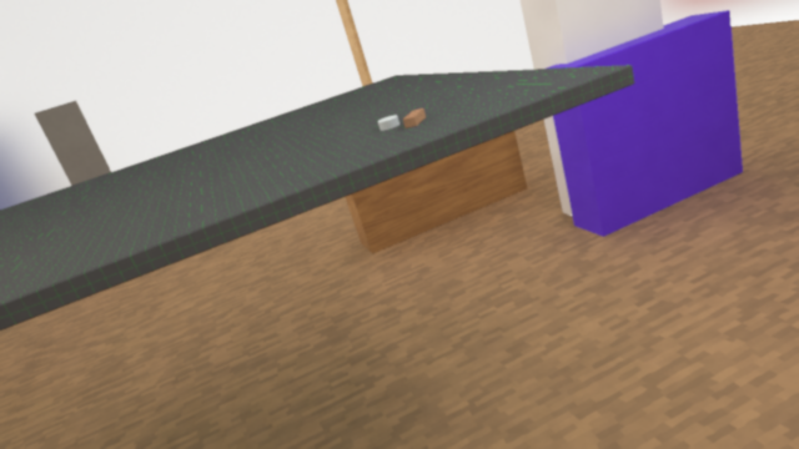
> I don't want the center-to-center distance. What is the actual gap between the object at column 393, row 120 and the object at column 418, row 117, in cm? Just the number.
2.7
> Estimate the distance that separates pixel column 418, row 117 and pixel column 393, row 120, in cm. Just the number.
5.3
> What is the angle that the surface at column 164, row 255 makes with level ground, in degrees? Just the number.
90
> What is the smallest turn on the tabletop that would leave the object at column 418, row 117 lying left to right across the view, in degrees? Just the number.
71
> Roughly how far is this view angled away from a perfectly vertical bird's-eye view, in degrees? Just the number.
70
